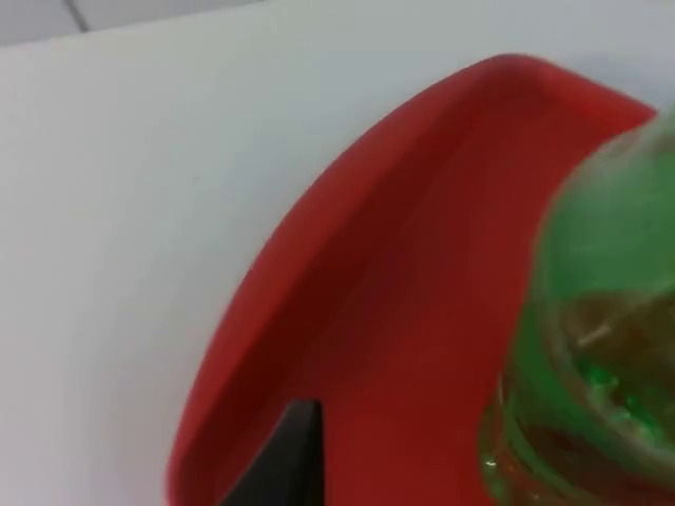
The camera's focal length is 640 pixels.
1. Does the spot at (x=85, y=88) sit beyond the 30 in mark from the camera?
no
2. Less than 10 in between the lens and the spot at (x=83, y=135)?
no
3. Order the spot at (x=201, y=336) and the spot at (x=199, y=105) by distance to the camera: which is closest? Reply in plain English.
The spot at (x=201, y=336) is nearer.
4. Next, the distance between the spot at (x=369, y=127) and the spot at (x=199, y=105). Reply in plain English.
About 3.5 in apart.
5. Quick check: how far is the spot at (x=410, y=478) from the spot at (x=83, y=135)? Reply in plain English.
Estimated: 9.1 in.
